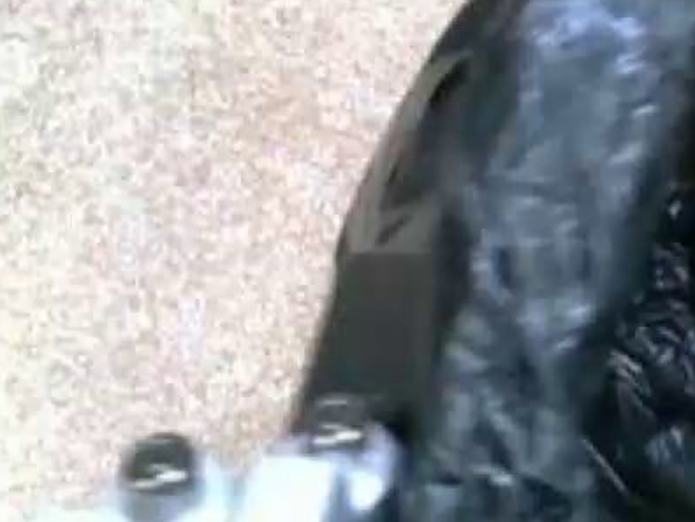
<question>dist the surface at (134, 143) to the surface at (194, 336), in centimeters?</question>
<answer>~6.1 centimeters</answer>
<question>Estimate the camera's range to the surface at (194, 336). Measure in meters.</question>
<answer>~0.342 meters</answer>
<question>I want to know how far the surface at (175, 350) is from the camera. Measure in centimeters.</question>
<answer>~34.1 centimeters</answer>
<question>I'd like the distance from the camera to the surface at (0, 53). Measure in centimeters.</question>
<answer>~35.6 centimeters</answer>
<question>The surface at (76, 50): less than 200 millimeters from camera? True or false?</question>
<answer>False</answer>
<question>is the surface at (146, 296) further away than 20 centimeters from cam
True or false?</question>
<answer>True</answer>
